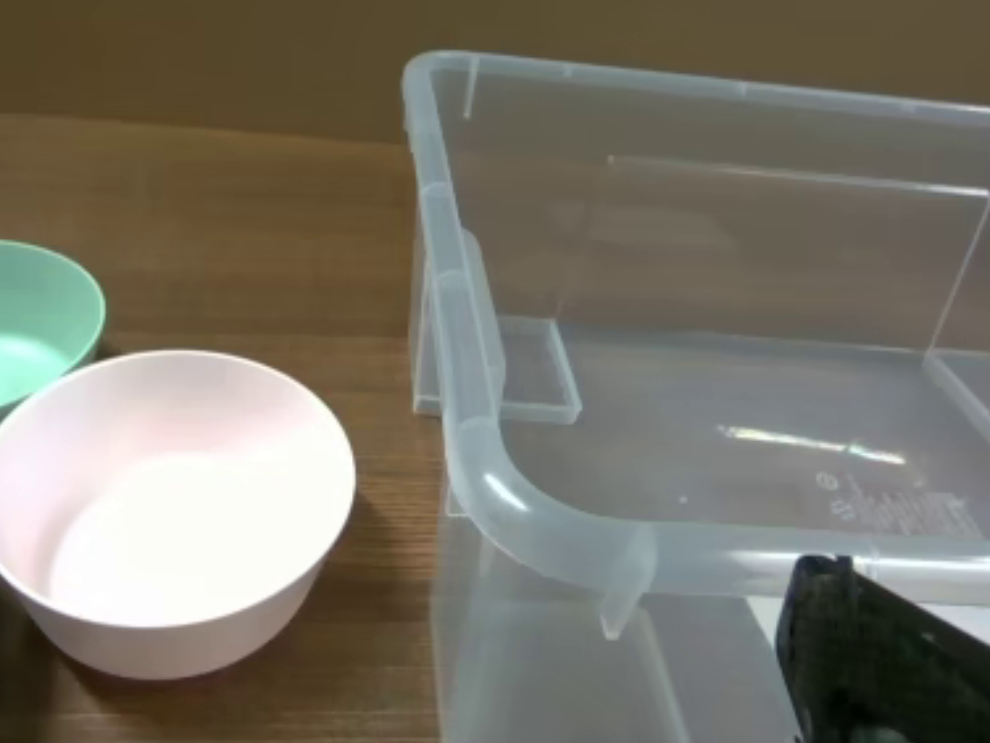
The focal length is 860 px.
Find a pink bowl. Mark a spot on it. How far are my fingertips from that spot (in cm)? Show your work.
Where the fingertips would meet: at (367, 597), depth ~ 9.5 cm
Pink bowl: at (167, 475), depth ~ 32.2 cm
Ahead = object depth - fingertip depth = 32.2 - 9.5 = 22.7 cm
Right of the fingertips ~ -7.8 cm
Down from the fingertips ~ 3.5 cm
Total distance = sqrt(ahead**2 + right**2 + down**2) = sqrt(22.7**2 + (-7.8)**2 + 3.5**2) = 24.3 cm
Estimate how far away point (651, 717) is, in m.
0.26
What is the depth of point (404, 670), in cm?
27.1
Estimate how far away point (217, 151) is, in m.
0.57
